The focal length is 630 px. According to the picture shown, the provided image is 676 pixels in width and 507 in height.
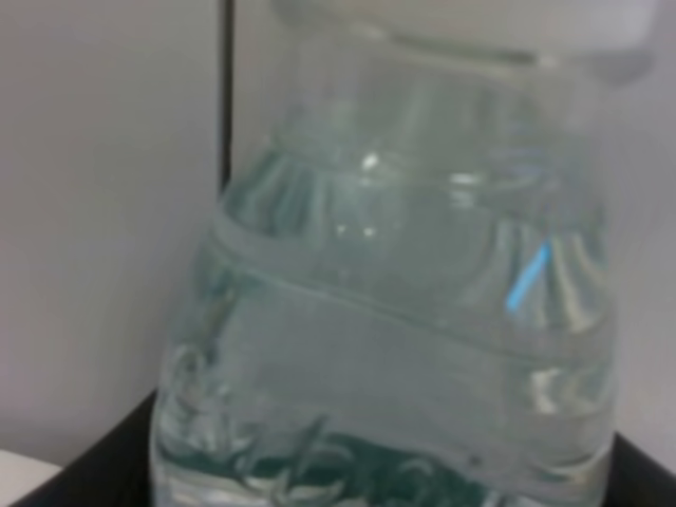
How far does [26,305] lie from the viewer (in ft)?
0.74

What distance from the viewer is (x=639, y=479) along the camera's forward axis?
0.10 metres

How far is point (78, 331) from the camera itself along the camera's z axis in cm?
22.8

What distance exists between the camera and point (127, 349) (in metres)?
0.23

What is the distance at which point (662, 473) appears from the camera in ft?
0.32

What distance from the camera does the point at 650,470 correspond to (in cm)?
10.1

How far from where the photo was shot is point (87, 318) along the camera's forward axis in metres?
0.23

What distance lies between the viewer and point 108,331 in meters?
0.23
